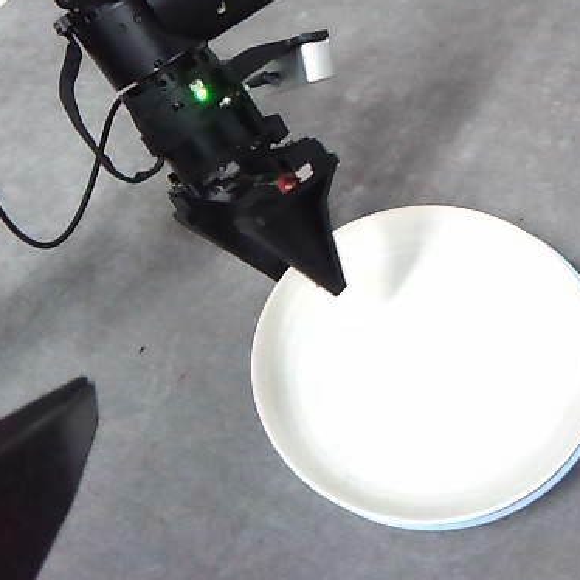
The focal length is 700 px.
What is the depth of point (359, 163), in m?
0.548
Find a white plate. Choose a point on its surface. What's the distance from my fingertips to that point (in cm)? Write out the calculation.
Where the fingertips would meet: pixel (357, 398), depth ~ 12.3 cm
White plate: pixel (430, 396), depth ~ 41.6 cm
Forward = object depth - fingertip depth = 41.6 - 12.3 = 29.3 cm
Right of the fingertips ~ 4.6 cm
Down from the fingertips ~ 6.9 cm
Distance = sqrt(forward**2 + right**2 + down**2) = sqrt(29.3**2 + 4.6**2 + 6.9**2) = 30.5 cm
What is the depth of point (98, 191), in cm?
60.4
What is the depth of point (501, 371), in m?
0.418
